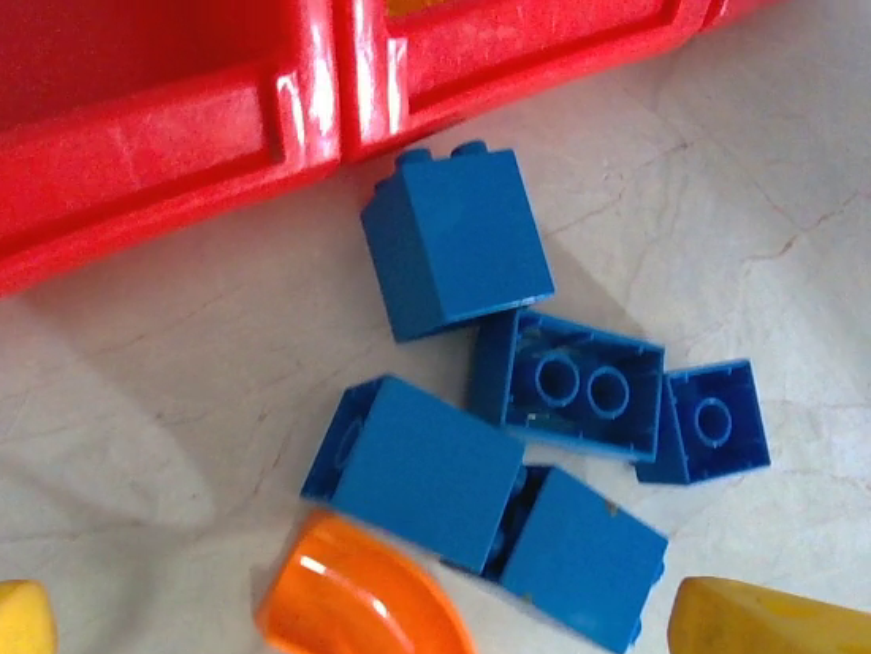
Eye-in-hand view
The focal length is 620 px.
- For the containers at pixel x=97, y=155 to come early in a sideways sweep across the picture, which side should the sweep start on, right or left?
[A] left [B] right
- A
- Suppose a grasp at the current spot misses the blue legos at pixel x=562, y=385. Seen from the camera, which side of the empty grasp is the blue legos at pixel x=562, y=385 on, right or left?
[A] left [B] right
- B
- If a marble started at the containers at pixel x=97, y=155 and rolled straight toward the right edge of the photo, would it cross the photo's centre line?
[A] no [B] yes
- B
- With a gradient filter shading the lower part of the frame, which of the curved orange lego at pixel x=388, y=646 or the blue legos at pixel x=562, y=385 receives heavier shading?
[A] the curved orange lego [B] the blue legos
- A
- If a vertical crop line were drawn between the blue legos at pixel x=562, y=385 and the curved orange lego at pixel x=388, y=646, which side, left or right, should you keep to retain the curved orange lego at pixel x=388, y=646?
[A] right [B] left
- B
